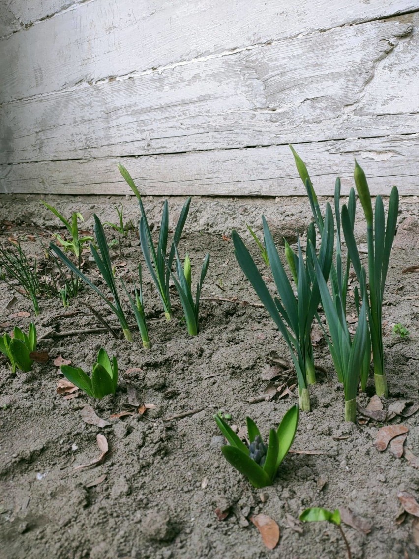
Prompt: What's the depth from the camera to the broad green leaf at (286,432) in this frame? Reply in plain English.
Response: From the lens, the broad green leaf at (286,432) is about 0.555m away.

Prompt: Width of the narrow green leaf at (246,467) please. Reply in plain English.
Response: Side to side, the width of the narrow green leaf at (246,467) is about 0.015m.

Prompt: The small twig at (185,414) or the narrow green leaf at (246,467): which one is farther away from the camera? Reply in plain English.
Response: Measured from the camera, the farther of the small twig at (185,414) and the narrow green leaf at (246,467) is the small twig.

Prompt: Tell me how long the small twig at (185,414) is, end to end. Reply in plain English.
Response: Along its longest axis, the small twig at (185,414) measures 0.043m.

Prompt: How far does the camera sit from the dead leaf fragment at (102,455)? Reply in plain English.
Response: Judging by eye, the dead leaf fragment at (102,455) is 0.604m from the camera.

